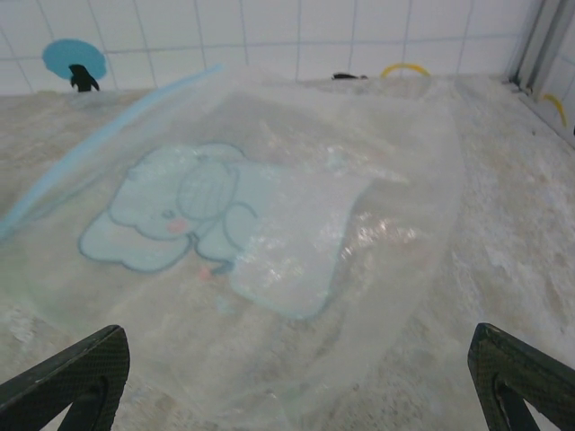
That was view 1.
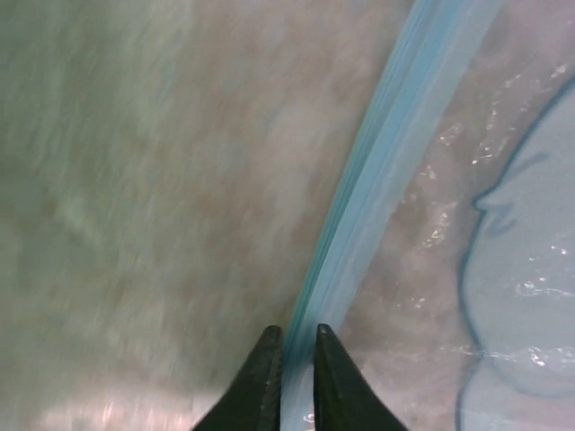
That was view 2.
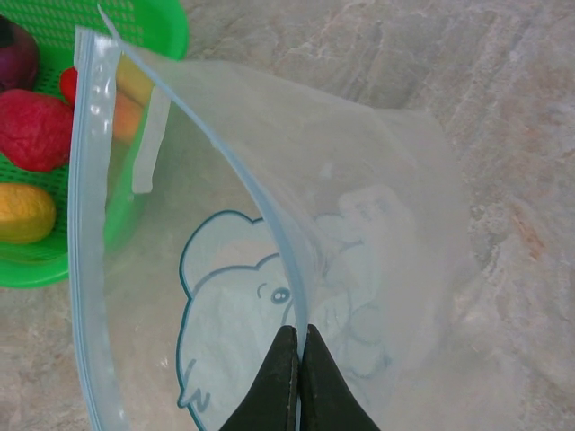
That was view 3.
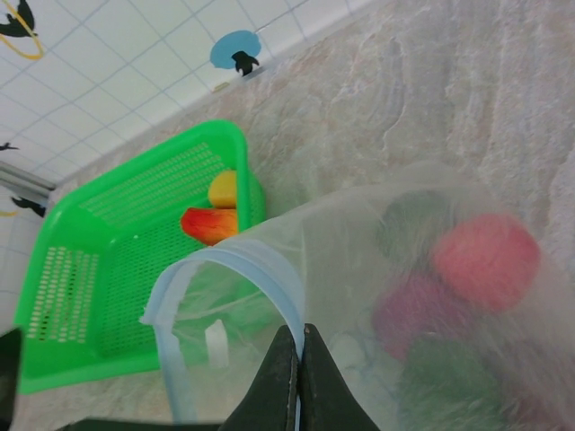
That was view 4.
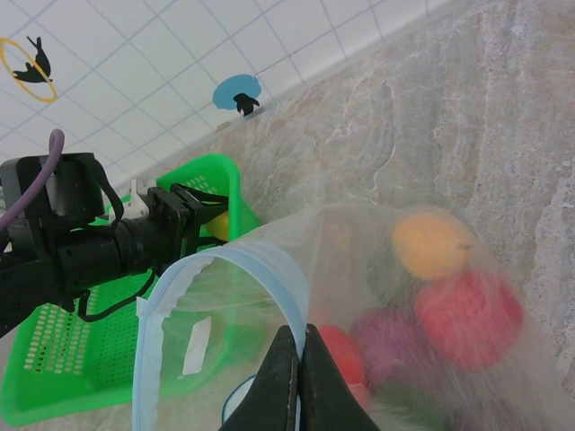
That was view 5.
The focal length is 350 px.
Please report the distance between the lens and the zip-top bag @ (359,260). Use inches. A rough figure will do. 14 inches
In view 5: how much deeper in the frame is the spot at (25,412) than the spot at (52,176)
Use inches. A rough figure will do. 4 inches
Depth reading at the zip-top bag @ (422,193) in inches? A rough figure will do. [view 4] 14 inches
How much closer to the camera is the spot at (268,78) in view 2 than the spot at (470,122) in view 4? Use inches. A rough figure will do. 10 inches
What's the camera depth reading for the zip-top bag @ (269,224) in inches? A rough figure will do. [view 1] 10 inches
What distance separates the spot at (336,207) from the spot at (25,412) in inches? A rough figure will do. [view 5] 17 inches
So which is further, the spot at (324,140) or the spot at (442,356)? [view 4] the spot at (324,140)
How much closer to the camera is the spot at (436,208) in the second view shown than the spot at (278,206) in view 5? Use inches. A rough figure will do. 15 inches
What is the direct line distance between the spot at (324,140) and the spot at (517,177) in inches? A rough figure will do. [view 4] 8 inches
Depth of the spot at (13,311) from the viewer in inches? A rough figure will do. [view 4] 27 inches
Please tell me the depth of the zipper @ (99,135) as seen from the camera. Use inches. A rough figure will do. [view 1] 15 inches
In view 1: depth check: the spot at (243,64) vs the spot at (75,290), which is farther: the spot at (243,64)
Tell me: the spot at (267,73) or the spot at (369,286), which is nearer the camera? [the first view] the spot at (369,286)
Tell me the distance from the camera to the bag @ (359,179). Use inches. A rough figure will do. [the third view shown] 14 inches
